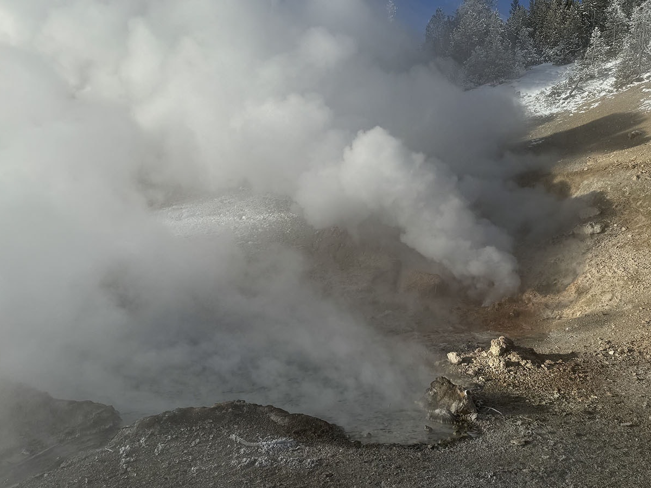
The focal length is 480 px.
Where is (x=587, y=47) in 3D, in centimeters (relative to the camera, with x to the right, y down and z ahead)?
(1441, -1082, 2644)

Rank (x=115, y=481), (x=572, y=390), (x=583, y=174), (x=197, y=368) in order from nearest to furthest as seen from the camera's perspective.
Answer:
(x=115, y=481), (x=572, y=390), (x=197, y=368), (x=583, y=174)

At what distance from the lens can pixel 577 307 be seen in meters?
8.26

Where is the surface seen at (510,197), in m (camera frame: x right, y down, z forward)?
(4.52, -1.13, 11.76)

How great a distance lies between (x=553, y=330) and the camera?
24.9 feet

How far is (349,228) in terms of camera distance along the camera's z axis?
11272 mm

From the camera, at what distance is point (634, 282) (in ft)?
26.0

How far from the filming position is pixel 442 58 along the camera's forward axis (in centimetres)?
3255

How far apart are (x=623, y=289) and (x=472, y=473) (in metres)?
5.57

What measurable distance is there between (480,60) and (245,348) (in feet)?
86.2

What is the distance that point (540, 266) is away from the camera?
9.72 meters

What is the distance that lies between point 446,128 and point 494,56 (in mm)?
14240

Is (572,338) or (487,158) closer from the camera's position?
(572,338)

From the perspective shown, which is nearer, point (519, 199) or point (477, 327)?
point (477, 327)

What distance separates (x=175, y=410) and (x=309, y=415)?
4.90ft

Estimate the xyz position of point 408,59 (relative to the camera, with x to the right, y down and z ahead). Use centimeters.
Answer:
(395, -872, 2277)

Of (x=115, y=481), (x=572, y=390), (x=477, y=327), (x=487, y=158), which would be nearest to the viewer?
(x=115, y=481)

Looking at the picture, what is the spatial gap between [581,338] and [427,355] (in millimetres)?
2205

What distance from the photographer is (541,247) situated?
10.1 meters

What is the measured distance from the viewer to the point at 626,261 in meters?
8.54

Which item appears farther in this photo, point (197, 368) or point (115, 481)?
point (197, 368)

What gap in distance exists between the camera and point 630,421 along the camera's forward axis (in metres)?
4.63

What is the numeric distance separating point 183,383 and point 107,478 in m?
2.32
